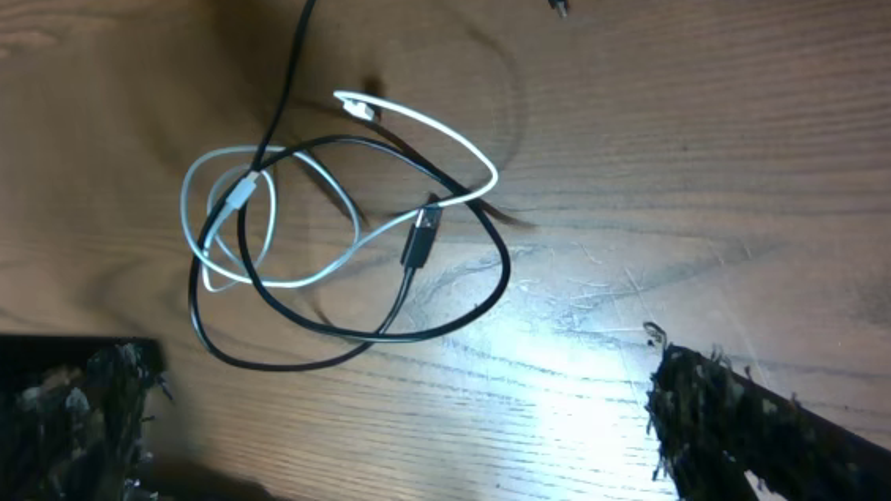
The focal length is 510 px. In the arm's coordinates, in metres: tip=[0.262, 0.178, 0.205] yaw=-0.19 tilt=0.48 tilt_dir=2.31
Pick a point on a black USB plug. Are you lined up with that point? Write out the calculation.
Black USB plug: pixel (427, 223)
Going straight down, the gripper lands at: (533, 224)
Error right in the picture ≈ -0.063 m
Error up in the picture ≈ -0.004 m
Picture right, in the arm's axes = (cos(yaw), sin(yaw)) = (cos(-0.19), sin(-0.19)) = (0.982, -0.189)
Picture up, in the arm's axes = (-sin(yaw), cos(yaw)) = (0.189, 0.982)
Move = error right × picture right + error up × picture up = -0.063 × (0.982, -0.189) + (-0.004) × (0.189, 0.982) = (-0.063, 0.008) m
New position = tip + move = (0.262, 0.178) + (-0.063, 0.008) = (0.199, 0.186) m
Length of the move = √((-0.063)² + 0.008²) = 0.064 m
Lined up (within 0.02 m)? 0.064 ≥ 0.02, so no
